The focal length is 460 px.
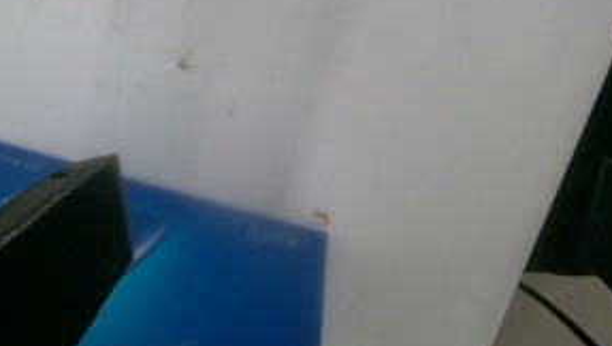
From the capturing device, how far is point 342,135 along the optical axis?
0.990 feet

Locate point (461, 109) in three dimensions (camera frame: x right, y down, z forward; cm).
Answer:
(9.9, -4.0, 29.2)

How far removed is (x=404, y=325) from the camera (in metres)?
0.341

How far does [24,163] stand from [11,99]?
0.151ft

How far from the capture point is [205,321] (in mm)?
211

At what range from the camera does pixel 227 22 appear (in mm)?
285

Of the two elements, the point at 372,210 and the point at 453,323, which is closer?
the point at 372,210

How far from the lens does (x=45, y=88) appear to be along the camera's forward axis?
304 mm

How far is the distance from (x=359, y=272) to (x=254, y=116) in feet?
0.432

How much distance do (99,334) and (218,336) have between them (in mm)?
48

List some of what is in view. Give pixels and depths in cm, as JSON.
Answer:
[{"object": "blue box", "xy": [210, 293], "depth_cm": 22.9}]

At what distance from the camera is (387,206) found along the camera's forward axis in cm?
31.4

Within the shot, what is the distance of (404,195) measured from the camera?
0.311 metres

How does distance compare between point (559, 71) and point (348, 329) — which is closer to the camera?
point (559, 71)

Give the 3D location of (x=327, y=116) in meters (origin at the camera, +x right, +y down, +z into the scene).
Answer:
(0.014, -0.037, 0.298)

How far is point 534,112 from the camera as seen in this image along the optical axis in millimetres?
290

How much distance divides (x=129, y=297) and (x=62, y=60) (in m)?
0.172
